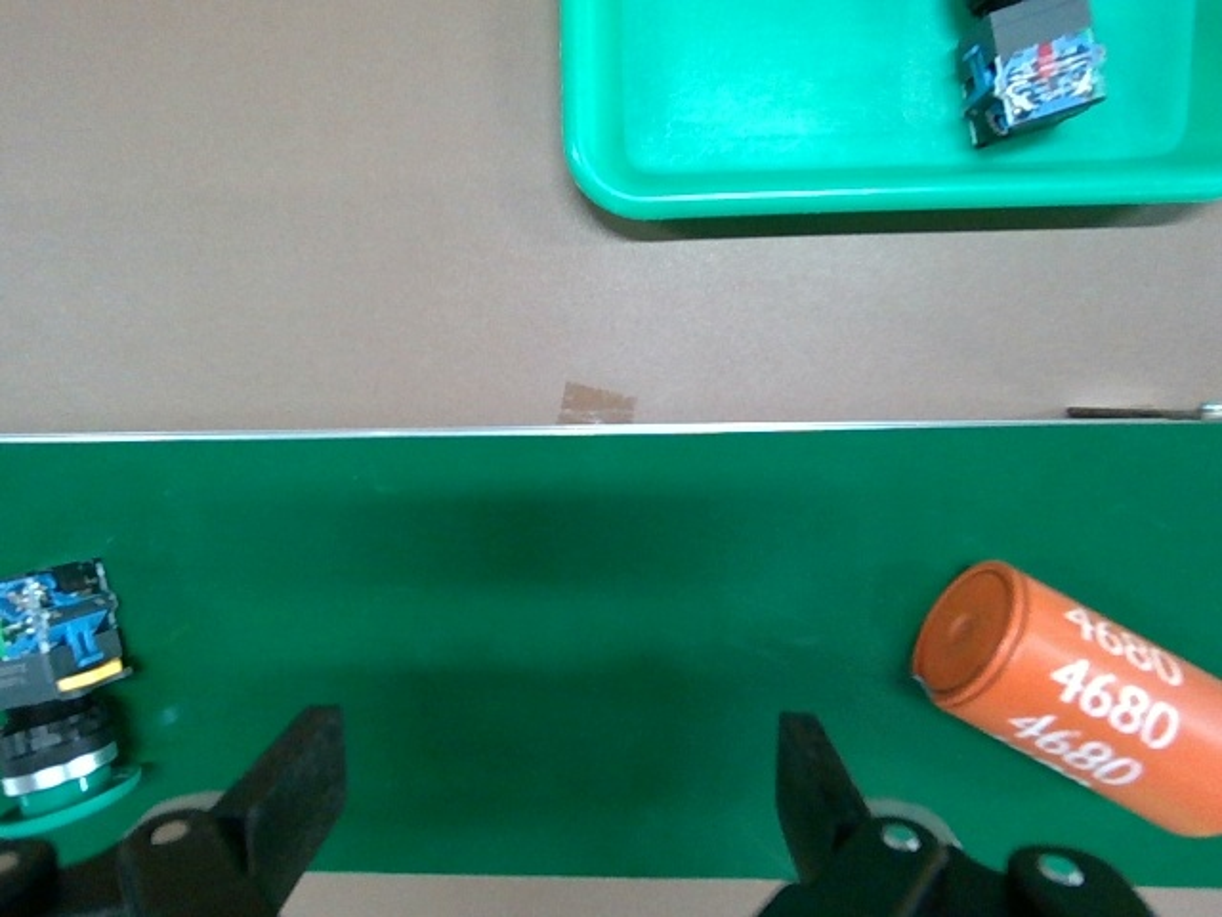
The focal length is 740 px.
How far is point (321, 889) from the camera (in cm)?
32.8
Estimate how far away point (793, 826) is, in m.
0.133
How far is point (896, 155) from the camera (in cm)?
28.1
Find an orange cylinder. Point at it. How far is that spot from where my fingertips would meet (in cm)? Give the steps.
Where the fingertips would meet: at (567, 730), depth: about 16.4 cm
Orange cylinder: at (1012, 658), depth: about 19.3 cm
Forward = object depth - fingertip depth = 19.3 - 16.4 = 2.9 cm
Right of the fingertips: about 11.5 cm
Down from the fingertips: about -0.8 cm
Total distance = sqrt(forward^2 + right^2 + down^2) = sqrt(2.9^2 + 11.5^2 + (-0.8)^2) = 11.9 cm
